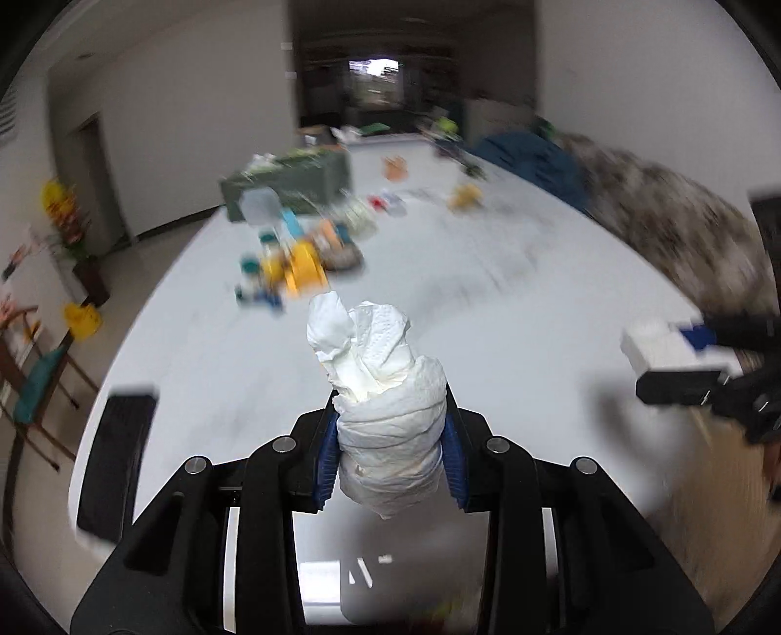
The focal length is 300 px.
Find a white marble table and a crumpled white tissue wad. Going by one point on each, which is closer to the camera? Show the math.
White marble table: at (488, 318), depth ≈ 28.1 cm
Crumpled white tissue wad: at (385, 391), depth ≈ 8.7 cm
Comparison: 8.7 < 28.1
Answer: crumpled white tissue wad
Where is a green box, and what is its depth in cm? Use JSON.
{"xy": [287, 186], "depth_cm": 47.6}
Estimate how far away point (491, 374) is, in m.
0.23
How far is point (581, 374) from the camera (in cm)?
21.9
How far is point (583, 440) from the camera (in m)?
0.17
